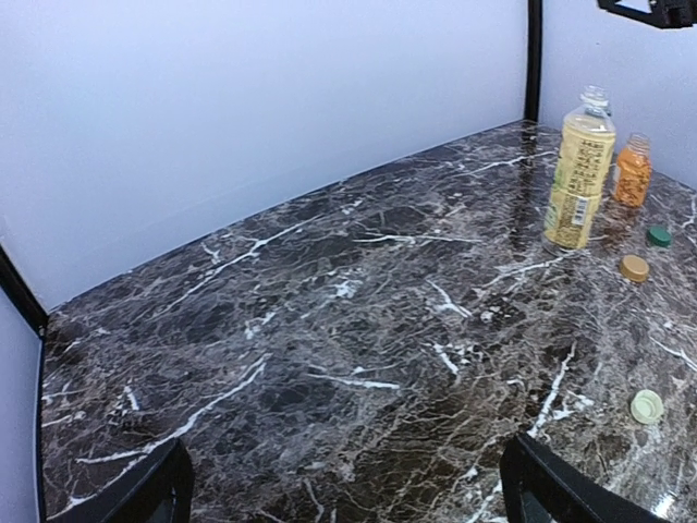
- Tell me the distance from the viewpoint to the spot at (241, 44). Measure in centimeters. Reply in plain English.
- The spot at (241, 44) is at a depth of 47.4 cm.
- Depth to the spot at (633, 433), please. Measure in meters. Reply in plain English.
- The spot at (633, 433) has a depth from the camera of 0.228 m.
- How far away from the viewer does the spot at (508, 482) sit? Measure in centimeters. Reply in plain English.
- Looking through the camera, the spot at (508, 482) is about 8.8 cm away.
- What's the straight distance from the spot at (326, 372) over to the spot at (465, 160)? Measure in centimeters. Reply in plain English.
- Going straight from the spot at (326, 372) to the spot at (465, 160) covers 50.0 cm.
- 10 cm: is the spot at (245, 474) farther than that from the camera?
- yes
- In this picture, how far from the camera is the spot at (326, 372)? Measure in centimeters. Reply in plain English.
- Measured from the camera, the spot at (326, 372) is 33.9 cm away.
